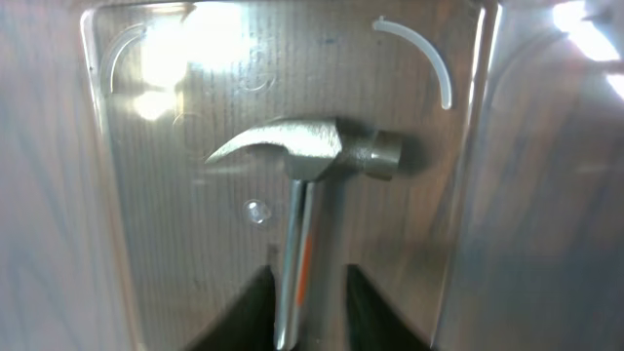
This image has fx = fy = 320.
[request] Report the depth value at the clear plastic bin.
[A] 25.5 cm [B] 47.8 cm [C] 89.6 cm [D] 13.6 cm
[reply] [D]
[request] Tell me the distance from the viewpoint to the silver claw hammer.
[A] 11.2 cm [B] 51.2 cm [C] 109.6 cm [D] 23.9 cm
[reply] [A]
